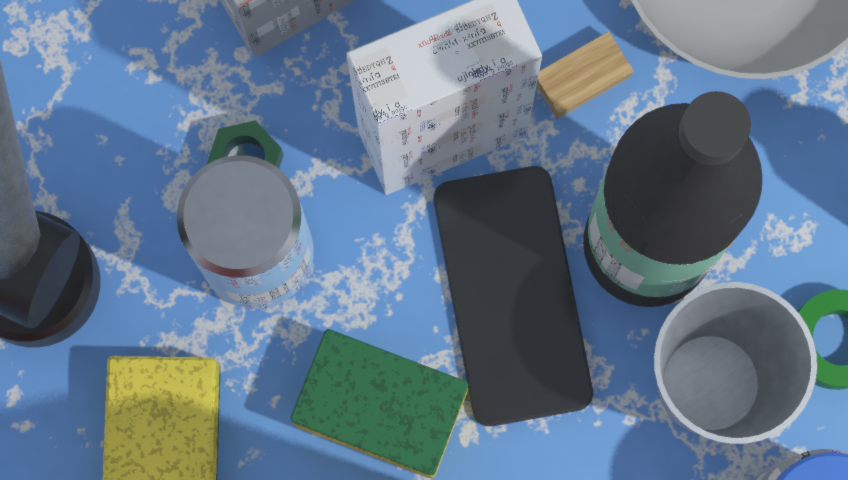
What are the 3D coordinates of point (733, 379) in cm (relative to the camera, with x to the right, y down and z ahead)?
(17.8, 8.0, 120.2)

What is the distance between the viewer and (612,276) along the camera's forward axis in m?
1.165

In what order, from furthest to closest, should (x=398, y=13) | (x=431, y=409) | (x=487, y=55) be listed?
(x=398, y=13)
(x=431, y=409)
(x=487, y=55)

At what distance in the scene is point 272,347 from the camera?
1.210 metres

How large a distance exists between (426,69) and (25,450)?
0.343 metres

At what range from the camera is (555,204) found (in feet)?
3.992

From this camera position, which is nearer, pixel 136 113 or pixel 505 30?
pixel 505 30

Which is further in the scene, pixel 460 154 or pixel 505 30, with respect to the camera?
pixel 460 154

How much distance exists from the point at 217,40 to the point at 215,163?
0.158 metres

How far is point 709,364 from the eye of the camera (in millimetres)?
1203

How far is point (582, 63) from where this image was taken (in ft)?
4.013

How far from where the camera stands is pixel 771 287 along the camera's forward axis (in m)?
1.215

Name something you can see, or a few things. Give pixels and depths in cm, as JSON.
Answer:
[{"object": "block", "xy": [583, 75], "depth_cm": 122.2}, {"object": "box", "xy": [444, 90], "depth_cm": 105.0}]

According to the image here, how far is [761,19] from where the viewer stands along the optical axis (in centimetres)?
123.9

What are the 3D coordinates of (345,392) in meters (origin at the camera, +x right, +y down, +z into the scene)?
(-0.044, 0.085, 1.171)

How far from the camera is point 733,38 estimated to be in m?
1.235

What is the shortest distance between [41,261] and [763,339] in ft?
1.309

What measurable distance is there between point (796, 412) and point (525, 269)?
191mm
